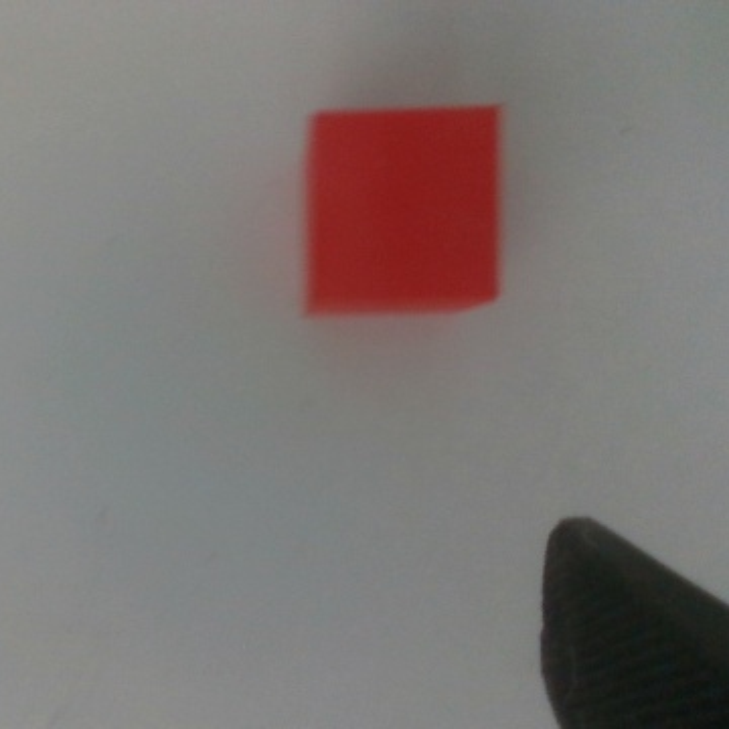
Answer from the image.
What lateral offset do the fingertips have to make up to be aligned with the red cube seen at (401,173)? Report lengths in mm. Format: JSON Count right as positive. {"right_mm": 36}
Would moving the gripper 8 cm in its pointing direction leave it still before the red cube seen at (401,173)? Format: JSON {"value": true}
